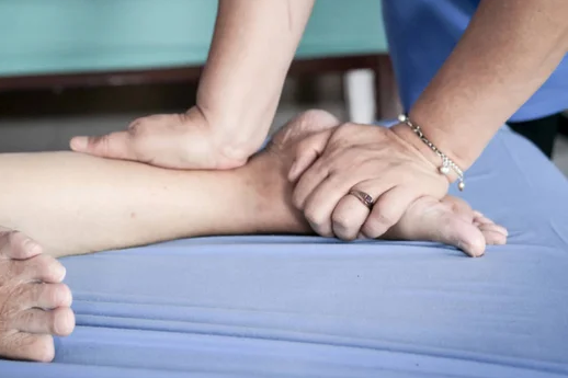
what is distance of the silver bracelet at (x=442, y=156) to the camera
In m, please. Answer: 1.043m
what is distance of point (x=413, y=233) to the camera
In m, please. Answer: 1.041m
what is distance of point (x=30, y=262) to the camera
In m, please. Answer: 0.889m
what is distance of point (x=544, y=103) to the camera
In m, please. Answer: 1.236m
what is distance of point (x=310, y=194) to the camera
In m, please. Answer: 1.048m
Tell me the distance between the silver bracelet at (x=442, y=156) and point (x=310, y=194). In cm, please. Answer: 11.3cm
